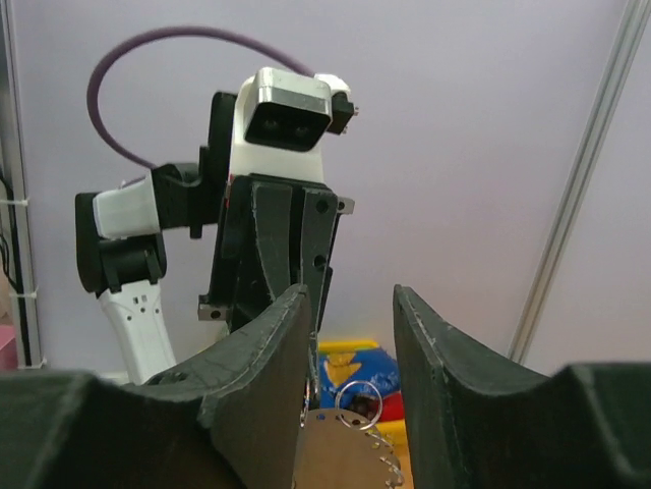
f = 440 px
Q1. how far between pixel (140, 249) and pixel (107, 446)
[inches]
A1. about 22.5 in

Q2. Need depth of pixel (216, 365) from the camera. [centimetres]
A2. about 8.3 cm

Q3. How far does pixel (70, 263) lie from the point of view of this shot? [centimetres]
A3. about 74.4 cm

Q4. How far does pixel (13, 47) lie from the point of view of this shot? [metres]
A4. about 0.613 m

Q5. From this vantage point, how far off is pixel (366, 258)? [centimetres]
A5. about 87.2 cm

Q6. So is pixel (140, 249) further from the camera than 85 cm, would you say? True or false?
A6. false

